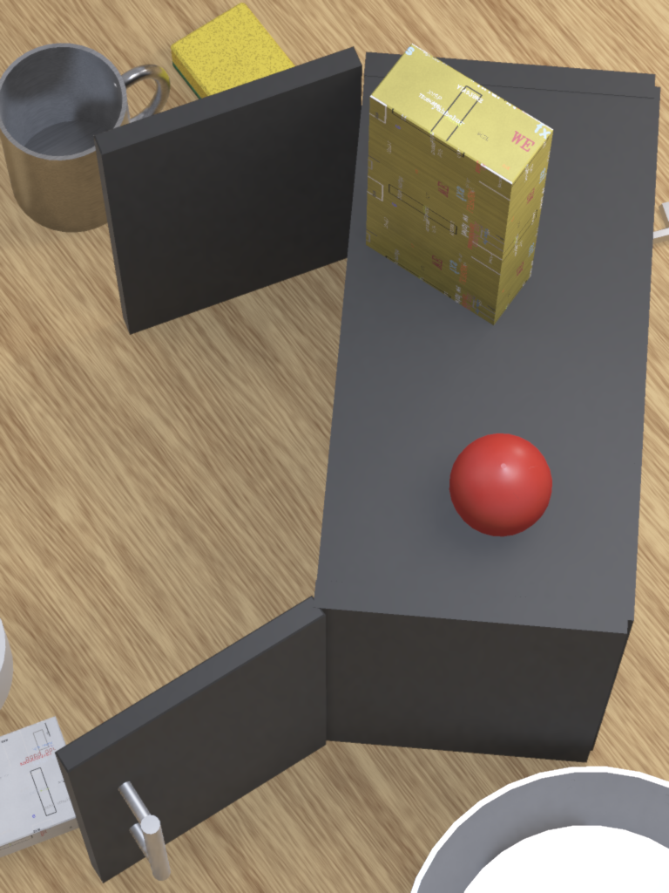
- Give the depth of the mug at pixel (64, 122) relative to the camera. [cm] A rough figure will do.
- Around 196 centimeters
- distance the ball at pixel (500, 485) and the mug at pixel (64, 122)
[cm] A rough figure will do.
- Around 57 centimeters
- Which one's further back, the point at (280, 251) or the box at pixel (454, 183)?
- The point at (280, 251)
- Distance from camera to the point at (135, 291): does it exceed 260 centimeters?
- No
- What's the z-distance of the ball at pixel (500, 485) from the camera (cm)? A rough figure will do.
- Around 153 centimeters
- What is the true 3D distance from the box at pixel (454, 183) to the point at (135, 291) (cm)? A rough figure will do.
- Around 40 centimeters
